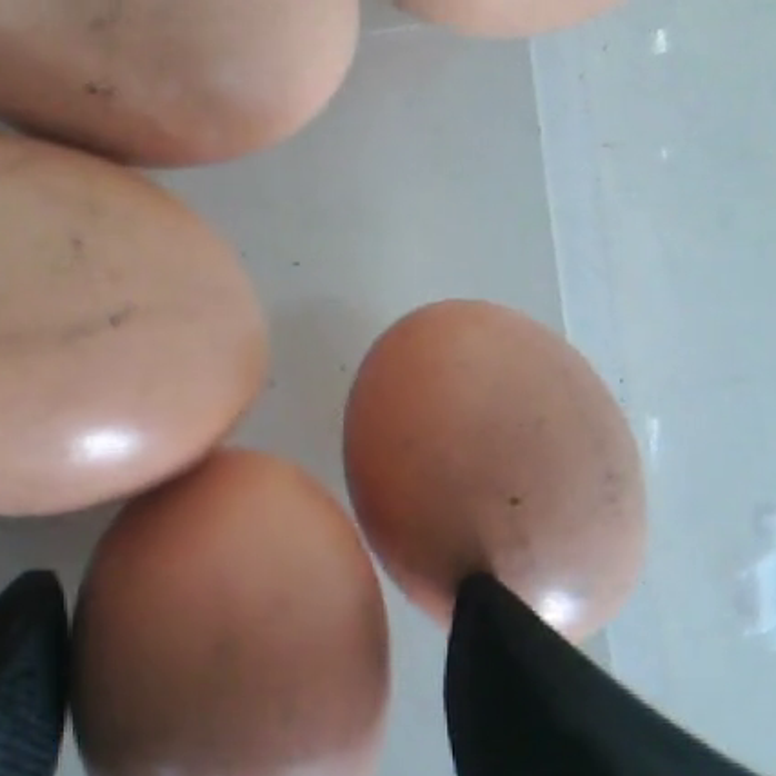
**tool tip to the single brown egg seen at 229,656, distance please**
about 0.016 metres

